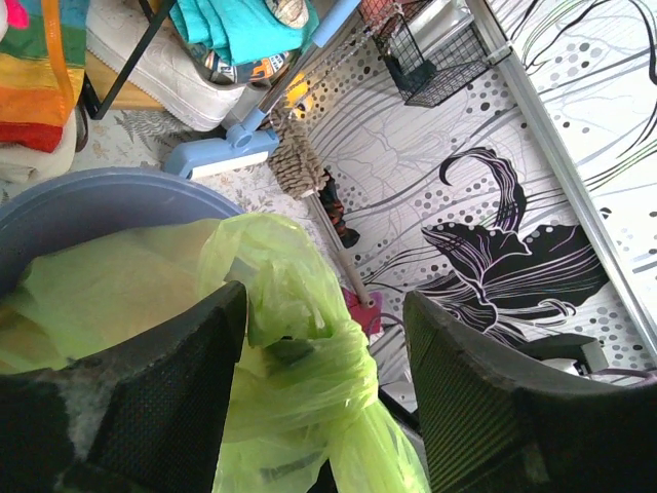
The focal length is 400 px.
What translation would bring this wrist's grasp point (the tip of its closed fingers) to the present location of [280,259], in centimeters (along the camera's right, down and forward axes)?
(-1.8, -1.3, 1.3)

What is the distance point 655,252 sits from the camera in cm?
62.3

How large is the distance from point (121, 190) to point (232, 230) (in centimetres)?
15.5

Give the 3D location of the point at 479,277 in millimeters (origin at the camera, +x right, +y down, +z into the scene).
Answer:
(304, 51, 802)

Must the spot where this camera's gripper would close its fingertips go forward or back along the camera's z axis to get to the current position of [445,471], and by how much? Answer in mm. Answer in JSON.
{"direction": "back", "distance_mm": 53}

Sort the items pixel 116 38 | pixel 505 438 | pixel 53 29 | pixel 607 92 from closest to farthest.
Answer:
pixel 505 438 → pixel 53 29 → pixel 116 38 → pixel 607 92

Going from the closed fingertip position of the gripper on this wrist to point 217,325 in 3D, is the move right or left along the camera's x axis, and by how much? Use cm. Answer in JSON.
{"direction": "left", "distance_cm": 3.0}

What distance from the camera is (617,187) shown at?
63.3 centimetres

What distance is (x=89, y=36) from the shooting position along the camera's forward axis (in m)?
0.56

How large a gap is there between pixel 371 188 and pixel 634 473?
878 millimetres

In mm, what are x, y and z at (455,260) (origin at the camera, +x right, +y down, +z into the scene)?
(261, 17, 824)

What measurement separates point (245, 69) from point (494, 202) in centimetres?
50.3

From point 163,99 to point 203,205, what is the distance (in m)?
0.39

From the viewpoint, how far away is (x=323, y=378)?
143 millimetres

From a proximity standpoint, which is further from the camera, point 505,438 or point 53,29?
point 53,29

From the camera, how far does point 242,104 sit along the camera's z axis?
0.68 m

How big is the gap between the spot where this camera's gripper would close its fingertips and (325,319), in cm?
1.2

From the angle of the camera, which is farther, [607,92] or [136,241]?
[607,92]

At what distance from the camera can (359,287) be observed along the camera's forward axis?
84.9 cm

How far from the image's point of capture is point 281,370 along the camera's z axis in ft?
0.48

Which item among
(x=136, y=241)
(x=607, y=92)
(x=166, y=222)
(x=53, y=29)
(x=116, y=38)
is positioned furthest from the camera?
(x=607, y=92)

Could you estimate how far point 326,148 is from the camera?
94.9 centimetres

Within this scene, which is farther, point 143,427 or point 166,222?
point 166,222

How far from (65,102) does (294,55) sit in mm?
315

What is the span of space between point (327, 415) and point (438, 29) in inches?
24.81

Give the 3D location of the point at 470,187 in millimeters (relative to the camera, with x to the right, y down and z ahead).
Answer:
(276, -126, 773)

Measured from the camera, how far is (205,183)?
0.69 m
